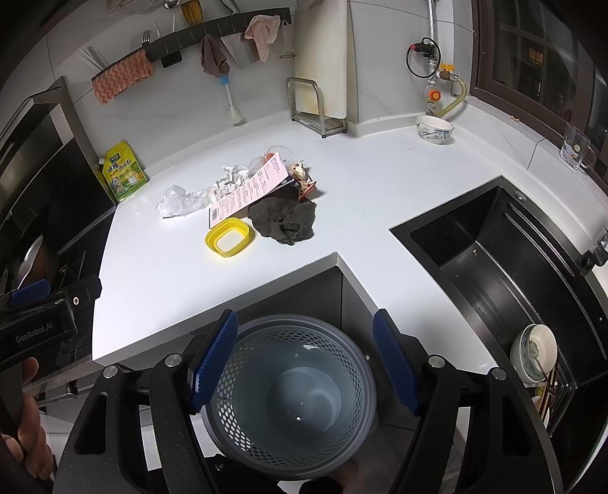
i need the depth for the black sink near (505,266)
I need it in centimetres. Digits only.
46.9

Tell me the distance from the camera to the grey perforated bin near (293,399). I need it in centimetres. Digits only.
49.8

The spot at pixel (286,207) or the spot at pixel (372,166), which one's closer?
spot at pixel (286,207)

Need to know if the spot at pixel (212,189) is further from the camera than the spot at pixel (154,120).
no

